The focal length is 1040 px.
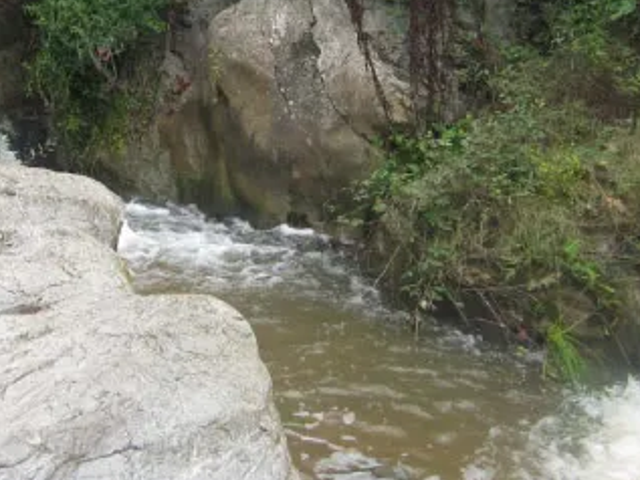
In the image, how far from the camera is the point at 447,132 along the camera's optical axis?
25.2 ft

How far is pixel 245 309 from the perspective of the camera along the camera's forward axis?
7.25 meters

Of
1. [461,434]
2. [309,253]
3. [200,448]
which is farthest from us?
[309,253]

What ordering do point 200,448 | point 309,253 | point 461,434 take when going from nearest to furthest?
point 200,448, point 461,434, point 309,253

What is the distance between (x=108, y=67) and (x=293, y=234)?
97.7 inches

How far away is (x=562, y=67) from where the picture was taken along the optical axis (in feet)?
25.1

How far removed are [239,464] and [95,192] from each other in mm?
2588

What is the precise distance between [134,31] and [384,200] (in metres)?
3.17

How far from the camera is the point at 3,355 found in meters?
4.21

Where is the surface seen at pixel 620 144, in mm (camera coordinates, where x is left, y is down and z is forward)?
(-2007, -647, 6990)

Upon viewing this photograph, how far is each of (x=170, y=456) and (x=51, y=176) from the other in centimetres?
280

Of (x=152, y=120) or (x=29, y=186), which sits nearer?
(x=29, y=186)

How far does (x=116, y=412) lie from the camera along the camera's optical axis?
3.88 m

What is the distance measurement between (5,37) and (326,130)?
3.70 meters

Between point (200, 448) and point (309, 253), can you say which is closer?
point (200, 448)

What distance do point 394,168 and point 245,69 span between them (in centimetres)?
168

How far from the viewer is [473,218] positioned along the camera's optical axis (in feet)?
23.0

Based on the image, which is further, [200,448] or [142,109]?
[142,109]

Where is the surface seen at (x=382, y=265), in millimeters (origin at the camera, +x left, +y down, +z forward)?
(-450, 173, 7629)

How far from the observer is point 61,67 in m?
9.45

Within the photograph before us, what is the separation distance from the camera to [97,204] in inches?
231

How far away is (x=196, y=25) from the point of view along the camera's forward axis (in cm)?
959

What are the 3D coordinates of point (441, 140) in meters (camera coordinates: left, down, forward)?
(-0.90, -0.75, 7.80)
